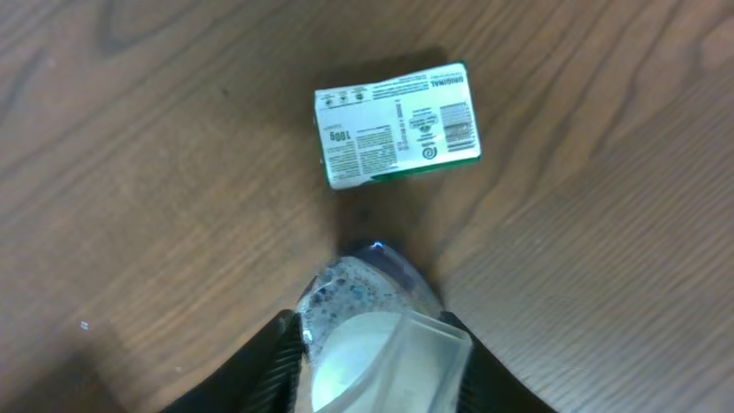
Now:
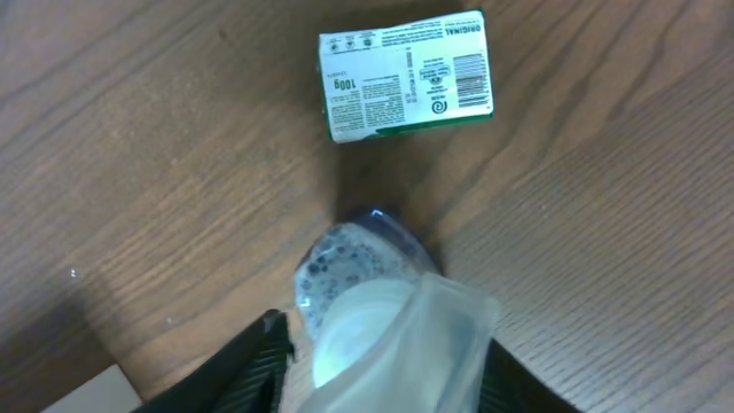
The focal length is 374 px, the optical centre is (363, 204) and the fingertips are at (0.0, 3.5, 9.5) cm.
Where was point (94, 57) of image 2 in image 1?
[107, 119]
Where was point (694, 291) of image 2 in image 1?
[692, 317]
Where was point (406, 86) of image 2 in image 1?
[397, 135]
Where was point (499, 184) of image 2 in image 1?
[493, 220]
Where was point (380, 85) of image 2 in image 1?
[373, 135]
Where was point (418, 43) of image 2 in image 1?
[406, 95]
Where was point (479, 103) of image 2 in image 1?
[467, 148]
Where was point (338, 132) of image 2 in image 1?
[336, 180]
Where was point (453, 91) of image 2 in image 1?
[442, 137]
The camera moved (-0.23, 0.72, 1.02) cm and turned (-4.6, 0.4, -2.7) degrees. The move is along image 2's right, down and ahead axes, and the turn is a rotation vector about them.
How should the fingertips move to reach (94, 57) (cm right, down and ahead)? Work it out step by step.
Same point in image 1: (107, 119)
Lens distortion: small
Corrected for the turn = (107, 119) rotated by (4.6, -0.4, 2.7) degrees = (102, 74)
Parallax in y = 74 - 57 = 17 px
Pixels from centre = 74 - 204 = -130 px
Depth = (focal length * move down - pixels from centre * move ahead) / parallax = (374 * 0.72 - (-130) * 1.02) / 17 = (269.28 - (-132.6)) / 17 = 401.88 / 17 = 23.6 cm
Right of the camera ≈ -17.2 cm
Down from the camera ≈ -9.4 cm
Offset = (right, down, depth) - fingertips = (-17.2, -9.4, 23.6) - (0.0, 3.5, 9.5) = (-17.2, -12.9, 14.1) cm
Would closing now pinch that exact spot? no
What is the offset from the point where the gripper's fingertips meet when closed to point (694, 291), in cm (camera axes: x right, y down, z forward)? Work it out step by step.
Same point in image 1: (692, 317)
Lens distortion: small
Corrected for the turn = (692, 317) rotated by (4.6, -0.4, 2.7) degrees = (675, 299)
Parallax in x = 675 - 694 = -19 px
Pixels from centre = 675 - 363 = 312 px
Depth = (focal length * move right - pixels from centre * move ahead) / parallax = (374 * (-0.23) - 312 * 1.02) / (-19) = (-86.02 - 318.24) / (-19) = -404.26 / (-19) = 21.3 cm
Right of the camera ≈ 19.1 cm
Down from the camera ≈ 5.0 cm
Offset = (right, down, depth) - fingertips = (19.1, 5.0, 21.3) - (0.0, 3.5, 9.5) = (19.1, 1.5, 11.8) cm
Would closing now pinch that exact spot? no
